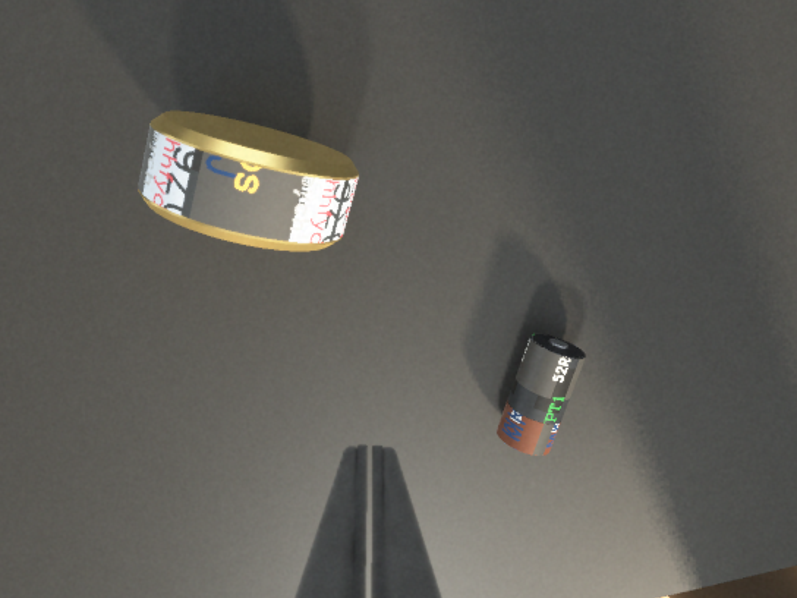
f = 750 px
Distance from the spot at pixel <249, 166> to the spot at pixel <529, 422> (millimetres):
174
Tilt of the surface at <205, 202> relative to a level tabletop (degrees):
8
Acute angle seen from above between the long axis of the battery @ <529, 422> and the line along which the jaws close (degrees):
75
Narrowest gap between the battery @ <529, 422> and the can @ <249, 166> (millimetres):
100
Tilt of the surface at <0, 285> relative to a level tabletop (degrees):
0
